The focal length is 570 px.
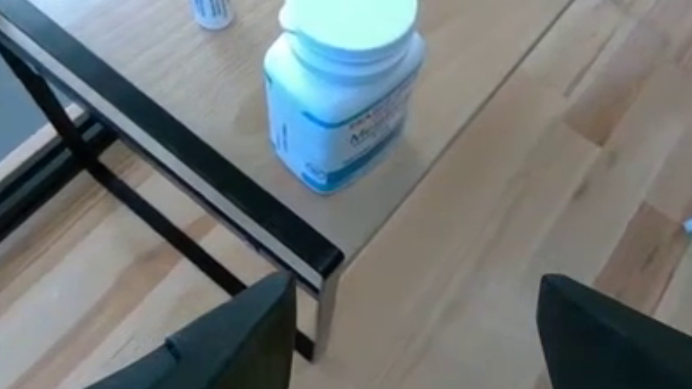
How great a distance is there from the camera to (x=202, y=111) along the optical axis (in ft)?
0.80

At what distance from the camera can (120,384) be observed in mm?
65

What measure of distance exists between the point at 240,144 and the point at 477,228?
20.7 centimetres

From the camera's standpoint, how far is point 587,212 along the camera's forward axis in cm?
40.0

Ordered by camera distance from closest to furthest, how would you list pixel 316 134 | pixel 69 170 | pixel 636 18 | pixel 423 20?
1. pixel 316 134
2. pixel 423 20
3. pixel 69 170
4. pixel 636 18

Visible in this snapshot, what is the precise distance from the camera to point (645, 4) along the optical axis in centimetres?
49.0

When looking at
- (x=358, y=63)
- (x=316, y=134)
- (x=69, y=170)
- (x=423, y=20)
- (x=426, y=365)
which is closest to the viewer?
(x=358, y=63)

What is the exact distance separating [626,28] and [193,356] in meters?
0.51

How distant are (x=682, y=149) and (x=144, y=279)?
1.327ft

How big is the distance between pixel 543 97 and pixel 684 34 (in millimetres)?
156

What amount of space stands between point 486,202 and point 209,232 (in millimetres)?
191

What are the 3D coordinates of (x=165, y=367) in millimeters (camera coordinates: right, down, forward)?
(-22, 21, 69)

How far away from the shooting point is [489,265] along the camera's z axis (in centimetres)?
38.0

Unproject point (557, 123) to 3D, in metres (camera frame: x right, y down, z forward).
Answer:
(0.164, -0.055, 0.431)

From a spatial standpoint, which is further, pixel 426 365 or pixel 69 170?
pixel 69 170

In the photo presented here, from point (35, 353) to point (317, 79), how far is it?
0.900 feet

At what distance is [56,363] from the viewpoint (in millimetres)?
340

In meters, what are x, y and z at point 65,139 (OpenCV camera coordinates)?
(-0.176, -0.035, 0.366)

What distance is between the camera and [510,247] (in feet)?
1.27

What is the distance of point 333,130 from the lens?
0.19 metres

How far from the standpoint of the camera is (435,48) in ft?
0.88

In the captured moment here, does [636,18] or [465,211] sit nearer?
[465,211]

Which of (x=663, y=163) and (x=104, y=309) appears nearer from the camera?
(x=104, y=309)
